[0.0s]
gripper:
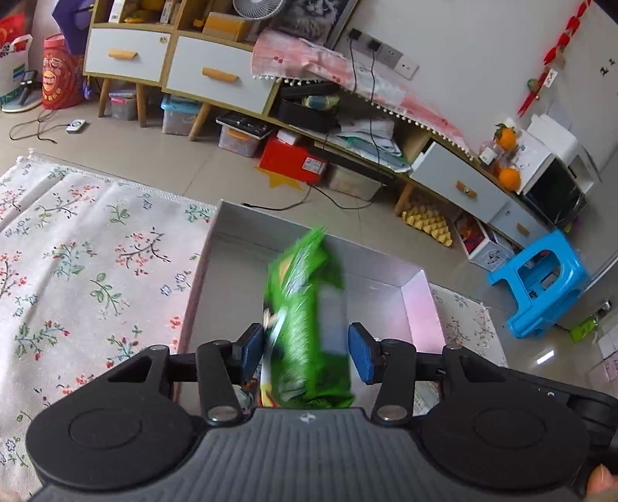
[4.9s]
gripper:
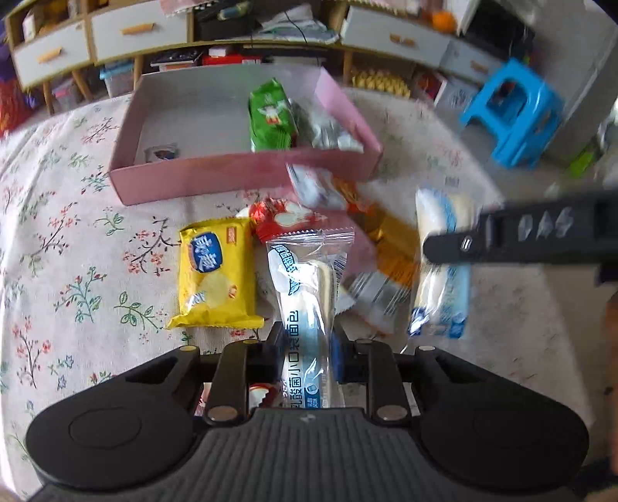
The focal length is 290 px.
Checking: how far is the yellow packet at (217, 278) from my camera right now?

Its depth is about 6.9 inches.

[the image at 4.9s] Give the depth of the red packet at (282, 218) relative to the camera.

Roughly 7.7 inches from the viewpoint.

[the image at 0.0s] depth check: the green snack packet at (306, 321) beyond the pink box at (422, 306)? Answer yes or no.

No

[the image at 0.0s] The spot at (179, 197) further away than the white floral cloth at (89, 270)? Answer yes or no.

Yes

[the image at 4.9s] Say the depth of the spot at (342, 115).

12.1 inches from the camera.

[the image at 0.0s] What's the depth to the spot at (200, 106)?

Looks like 33.2 inches.

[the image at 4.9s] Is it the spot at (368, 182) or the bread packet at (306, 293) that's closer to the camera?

The bread packet at (306, 293) is nearer.

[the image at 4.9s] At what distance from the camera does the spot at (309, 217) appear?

Approximately 7.9 inches.

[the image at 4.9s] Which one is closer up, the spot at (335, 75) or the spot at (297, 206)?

The spot at (297, 206).

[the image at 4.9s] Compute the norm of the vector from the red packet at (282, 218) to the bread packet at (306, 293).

Approximately 3.0 inches.

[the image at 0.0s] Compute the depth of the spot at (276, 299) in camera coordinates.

Depth: 5.5 inches.

